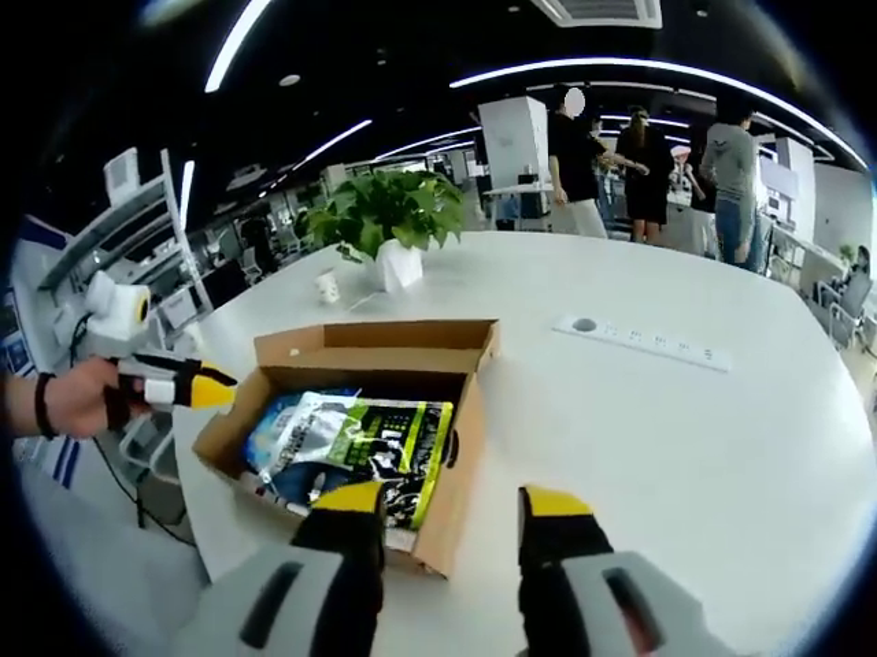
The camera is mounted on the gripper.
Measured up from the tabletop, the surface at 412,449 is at 3 inches.
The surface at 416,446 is 3 inches above the tabletop.
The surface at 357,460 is 3 inches above the tabletop.
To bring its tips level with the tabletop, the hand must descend 5 inches.
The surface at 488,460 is 0 inches above the tabletop.
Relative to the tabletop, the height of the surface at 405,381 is 3 inches.
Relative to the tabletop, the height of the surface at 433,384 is 3 inches.
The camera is 9 inches above the tabletop.
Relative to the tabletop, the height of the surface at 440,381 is 3 inches.
